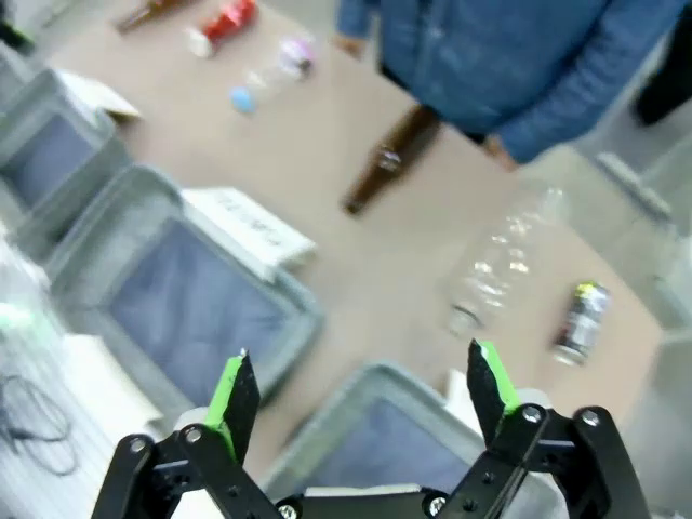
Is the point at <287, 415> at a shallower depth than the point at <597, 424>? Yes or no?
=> no
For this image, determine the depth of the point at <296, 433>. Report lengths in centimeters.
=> 43.3 cm
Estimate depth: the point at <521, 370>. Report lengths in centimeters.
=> 43.8 cm
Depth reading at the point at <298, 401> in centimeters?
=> 44.3 cm
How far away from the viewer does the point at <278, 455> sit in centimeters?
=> 42.4 cm
